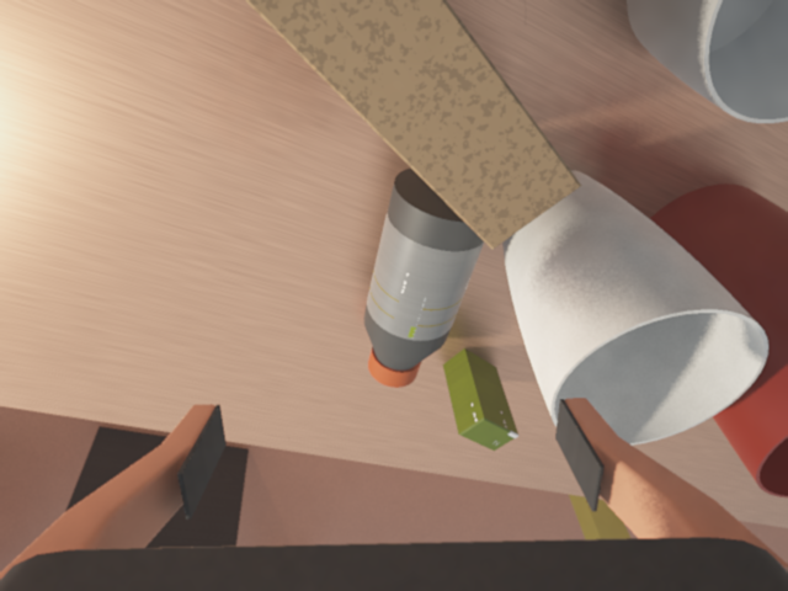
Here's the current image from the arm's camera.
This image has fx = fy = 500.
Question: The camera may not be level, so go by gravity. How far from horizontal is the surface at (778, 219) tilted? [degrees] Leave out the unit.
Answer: 86

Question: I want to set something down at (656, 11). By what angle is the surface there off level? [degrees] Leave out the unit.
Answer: 87

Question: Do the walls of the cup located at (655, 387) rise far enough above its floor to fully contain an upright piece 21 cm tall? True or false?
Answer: False

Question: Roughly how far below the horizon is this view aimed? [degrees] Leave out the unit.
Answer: 48

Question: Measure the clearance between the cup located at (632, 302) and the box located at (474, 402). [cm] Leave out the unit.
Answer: 7

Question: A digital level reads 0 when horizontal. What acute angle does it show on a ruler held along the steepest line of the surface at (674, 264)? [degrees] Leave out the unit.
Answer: 88

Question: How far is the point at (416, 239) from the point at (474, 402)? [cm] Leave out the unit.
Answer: 13

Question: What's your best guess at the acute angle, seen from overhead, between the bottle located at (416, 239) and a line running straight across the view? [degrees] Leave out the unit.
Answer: 78

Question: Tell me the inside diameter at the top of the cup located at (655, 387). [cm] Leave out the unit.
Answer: 7

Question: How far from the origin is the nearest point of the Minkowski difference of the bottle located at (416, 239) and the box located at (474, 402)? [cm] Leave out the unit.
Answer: 3

